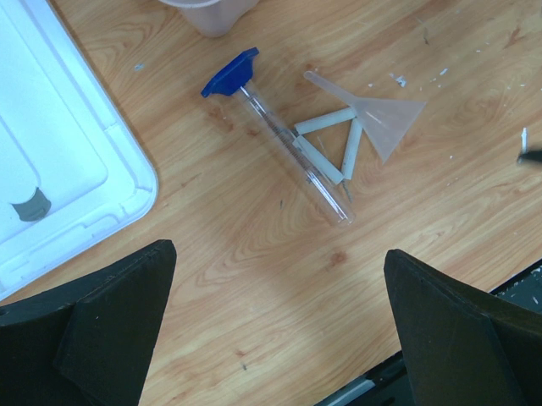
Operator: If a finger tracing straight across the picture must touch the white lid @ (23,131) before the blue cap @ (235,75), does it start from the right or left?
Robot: left
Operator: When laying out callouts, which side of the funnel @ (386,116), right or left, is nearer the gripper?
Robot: left
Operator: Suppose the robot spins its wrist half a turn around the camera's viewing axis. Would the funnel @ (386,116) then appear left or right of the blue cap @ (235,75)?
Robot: left
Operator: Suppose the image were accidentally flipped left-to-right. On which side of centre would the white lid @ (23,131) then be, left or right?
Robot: right
